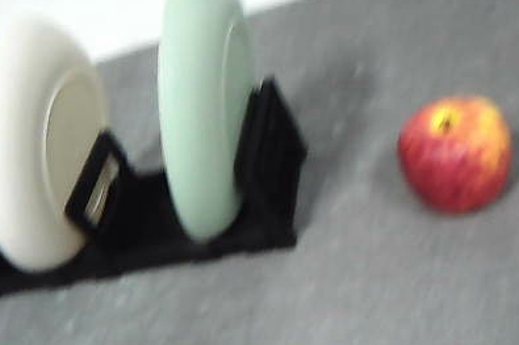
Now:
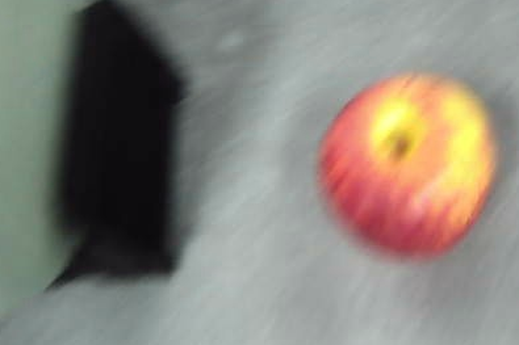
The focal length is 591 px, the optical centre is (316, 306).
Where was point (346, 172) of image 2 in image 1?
[412, 140]
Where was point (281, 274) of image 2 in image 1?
[371, 237]
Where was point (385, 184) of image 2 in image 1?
[437, 142]
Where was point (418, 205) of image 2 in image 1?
[459, 148]
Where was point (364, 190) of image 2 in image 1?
[424, 148]
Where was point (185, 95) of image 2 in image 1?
[306, 156]
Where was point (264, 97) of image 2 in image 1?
[362, 150]
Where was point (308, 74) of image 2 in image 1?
[391, 136]
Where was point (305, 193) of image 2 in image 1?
[388, 194]
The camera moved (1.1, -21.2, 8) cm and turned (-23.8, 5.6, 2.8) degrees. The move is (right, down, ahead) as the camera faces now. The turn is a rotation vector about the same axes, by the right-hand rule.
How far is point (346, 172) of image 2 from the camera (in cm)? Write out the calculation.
In image 1: (412, 140)
Lens distortion: small
Corrected for the turn = (412, 140) rotated by (23.8, -5.6, -2.8) degrees = (352, -181)
Disparity in y = -181 − 172 = -353 px
Pixels from centre = -181 − 306 = -487 px
Depth = (focal length × move down − pixels from centre × move ahead) / disparity = (591 × (-21.2) − (-487) × 8) / (-353) = (-12529.2 − (-3896)) / (-353) = -8633.2 / (-353) = 24.5 cm
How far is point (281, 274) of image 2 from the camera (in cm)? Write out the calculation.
In image 1: (371, 237)
Lens distortion: small
Corrected for the turn = (371, 237) rotated by (23.8, -5.6, -2.8) degrees = (306, -42)
Disparity in y = -42 − 274 = -316 px
Pixels from centre = -42 − 306 = -348 px
Depth = (focal length × move down − pixels from centre × move ahead) / disparity = (591 × (-21.2) − (-348) × 8) / (-316) = (-12529.2 − (-2784)) / (-316) = -9745.2 / (-316) = 30.8 cm
